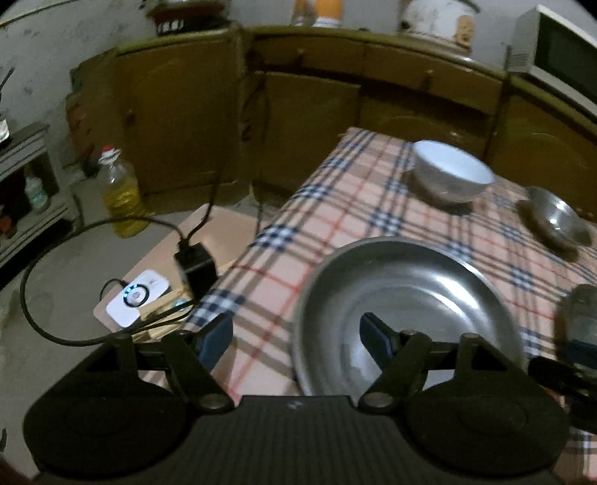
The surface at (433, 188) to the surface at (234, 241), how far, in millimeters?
324
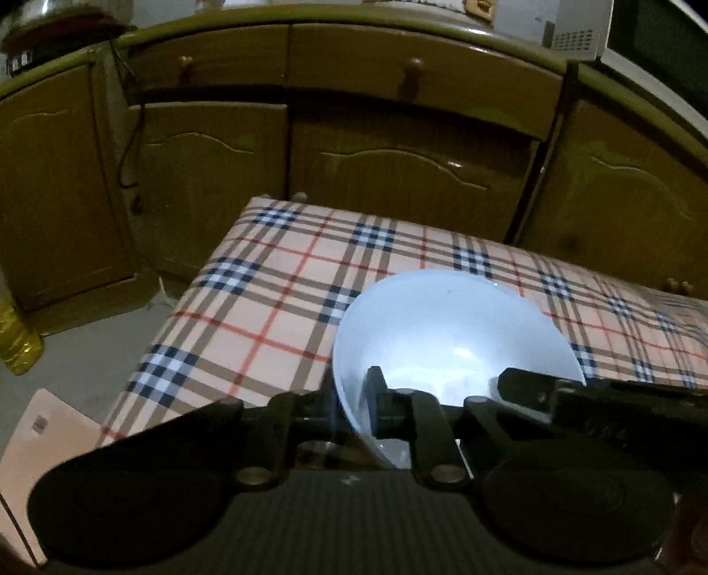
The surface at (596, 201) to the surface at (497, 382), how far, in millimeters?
411
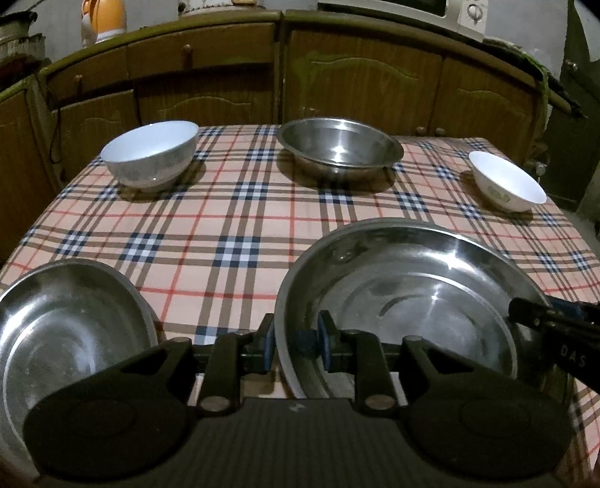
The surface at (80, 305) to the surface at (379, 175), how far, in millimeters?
387
